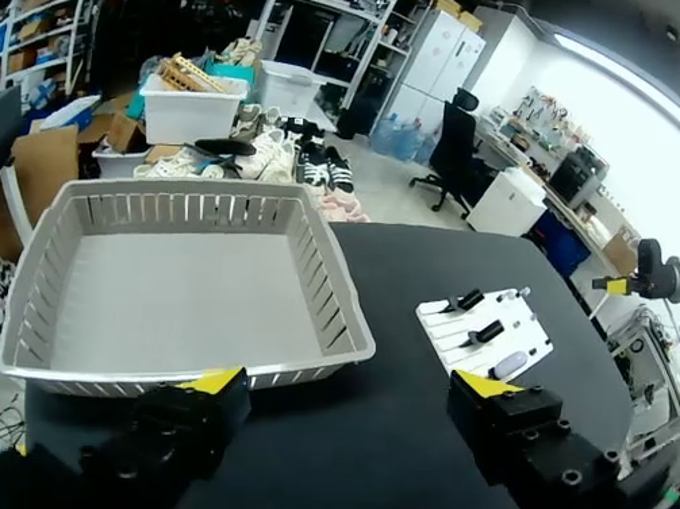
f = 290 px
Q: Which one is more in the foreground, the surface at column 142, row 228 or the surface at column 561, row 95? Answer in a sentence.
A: From the camera's viewpoint, the closer of the surface at column 142, row 228 and the surface at column 561, row 95 is the surface at column 142, row 228.
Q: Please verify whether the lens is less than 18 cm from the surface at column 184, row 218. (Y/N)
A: N
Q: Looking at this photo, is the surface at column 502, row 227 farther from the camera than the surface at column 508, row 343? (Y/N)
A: Y
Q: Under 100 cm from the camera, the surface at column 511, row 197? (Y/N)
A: N
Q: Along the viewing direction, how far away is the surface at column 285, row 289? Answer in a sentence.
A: The surface at column 285, row 289 appears at a camera distance of 34.2 cm.
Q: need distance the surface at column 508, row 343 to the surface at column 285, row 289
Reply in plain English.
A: Straight-line distance, the surface at column 508, row 343 to the surface at column 285, row 289: 36.2 cm.
